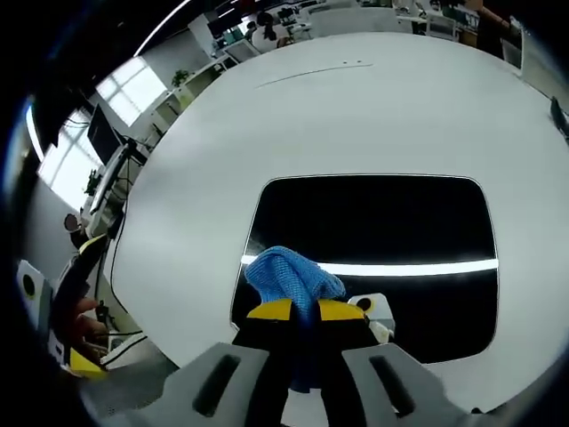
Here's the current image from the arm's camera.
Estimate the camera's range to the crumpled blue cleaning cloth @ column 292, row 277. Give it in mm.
Around 110 millimeters.
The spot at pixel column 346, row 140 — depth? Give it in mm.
Roughly 203 millimeters.
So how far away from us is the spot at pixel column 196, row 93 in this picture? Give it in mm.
Roughly 2752 millimeters.
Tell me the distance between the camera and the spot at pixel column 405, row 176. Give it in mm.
Looks like 152 millimeters.
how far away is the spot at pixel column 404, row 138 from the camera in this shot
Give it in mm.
Depth: 177 millimeters.
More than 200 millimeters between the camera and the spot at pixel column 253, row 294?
no
